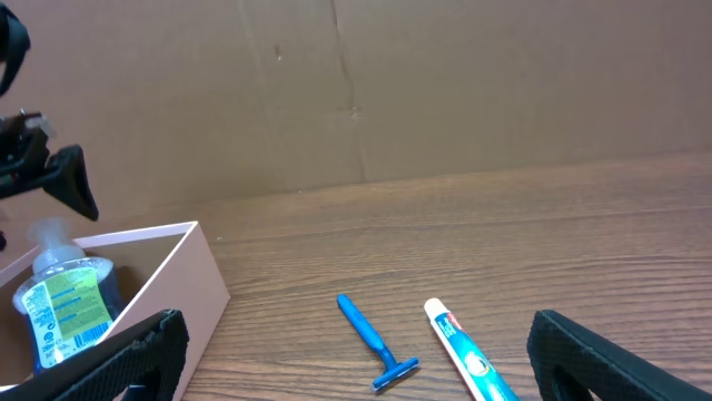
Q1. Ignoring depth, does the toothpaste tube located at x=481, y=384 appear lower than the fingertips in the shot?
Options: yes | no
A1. yes

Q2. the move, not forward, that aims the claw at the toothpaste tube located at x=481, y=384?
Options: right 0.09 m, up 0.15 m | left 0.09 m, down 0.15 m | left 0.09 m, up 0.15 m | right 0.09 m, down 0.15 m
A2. right 0.09 m, down 0.15 m

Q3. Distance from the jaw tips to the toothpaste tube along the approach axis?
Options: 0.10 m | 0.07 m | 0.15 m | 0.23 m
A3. 0.10 m

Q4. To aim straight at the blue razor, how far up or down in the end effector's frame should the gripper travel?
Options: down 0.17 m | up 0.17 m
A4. down 0.17 m

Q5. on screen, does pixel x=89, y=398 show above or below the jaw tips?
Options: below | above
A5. below

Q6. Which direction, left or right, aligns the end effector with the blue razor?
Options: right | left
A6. right

